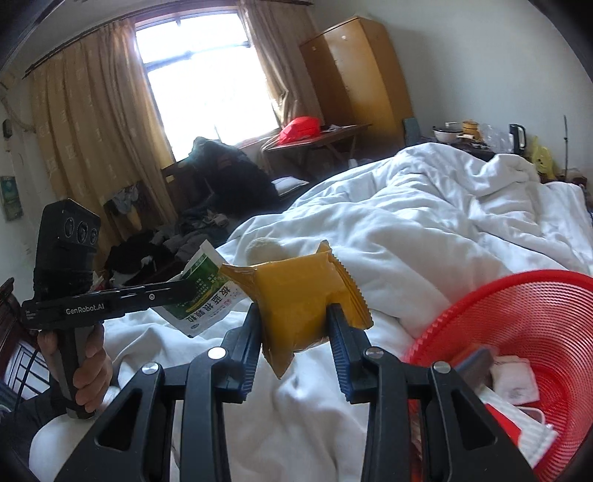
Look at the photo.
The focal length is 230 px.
Of the two, the point at (x=391, y=89) and the point at (x=272, y=292), the one nearest the camera is the point at (x=272, y=292).
Taking depth into account, the point at (x=292, y=152) and the point at (x=234, y=237) are 1775 millimeters apart.
The point at (x=298, y=430) lies at a distance from the point at (x=307, y=180) of about 2200 millimeters.
The photo places the point at (x=307, y=180) at a depth of 2179 millimeters.
The z-distance from the camera to the point at (x=298, y=430) is 151 millimeters.
The depth of the point at (x=292, y=152) is 2102 millimeters.
Relative to the camera, the point at (x=234, y=237) sits at a depth of 589 millimeters.
